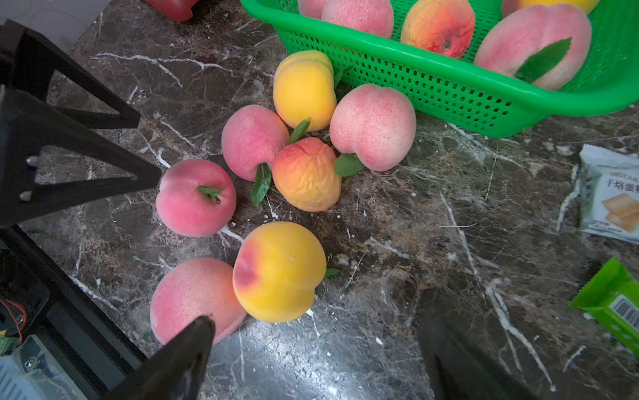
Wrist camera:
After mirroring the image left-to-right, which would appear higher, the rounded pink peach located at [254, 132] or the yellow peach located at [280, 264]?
the rounded pink peach

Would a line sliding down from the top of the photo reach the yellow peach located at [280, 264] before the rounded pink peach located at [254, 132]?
no

